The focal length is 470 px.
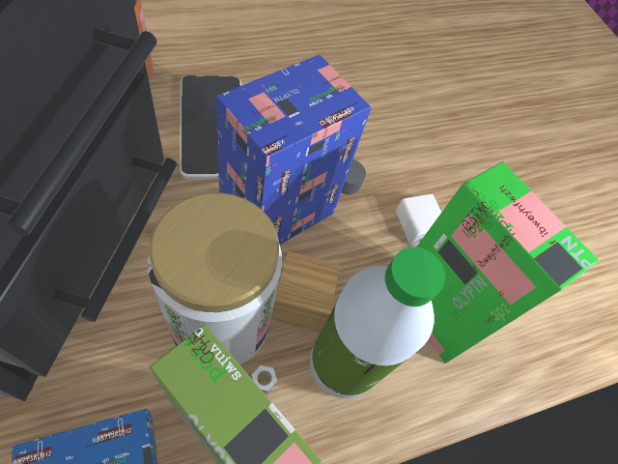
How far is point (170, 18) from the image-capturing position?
23.86 inches

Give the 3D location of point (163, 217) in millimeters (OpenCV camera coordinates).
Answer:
(-91, -9, 293)

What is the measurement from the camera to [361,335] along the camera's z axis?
0.930ft

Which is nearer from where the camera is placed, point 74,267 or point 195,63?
point 74,267

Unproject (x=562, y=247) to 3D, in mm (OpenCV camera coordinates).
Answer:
(159, 10, 293)

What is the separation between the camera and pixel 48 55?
0.839ft

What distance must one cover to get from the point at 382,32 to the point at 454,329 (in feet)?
1.470

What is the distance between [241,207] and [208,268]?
1.90 inches

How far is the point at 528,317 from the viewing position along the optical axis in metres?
0.465

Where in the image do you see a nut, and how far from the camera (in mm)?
[268,372], 394 mm

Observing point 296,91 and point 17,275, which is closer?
point 17,275

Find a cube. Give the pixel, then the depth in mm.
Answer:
[305, 291], 393 mm

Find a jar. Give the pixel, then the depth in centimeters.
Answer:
(216, 271), 28.0 centimeters

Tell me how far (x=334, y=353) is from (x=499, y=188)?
0.159 meters

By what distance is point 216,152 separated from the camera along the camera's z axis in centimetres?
50.0

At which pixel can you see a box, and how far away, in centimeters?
(290, 142), 32.9 centimeters

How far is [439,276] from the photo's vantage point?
25.1 cm

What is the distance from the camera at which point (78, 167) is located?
329mm

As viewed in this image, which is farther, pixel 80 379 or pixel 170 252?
pixel 80 379

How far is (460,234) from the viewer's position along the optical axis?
0.333 meters

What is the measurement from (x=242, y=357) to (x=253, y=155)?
0.535ft
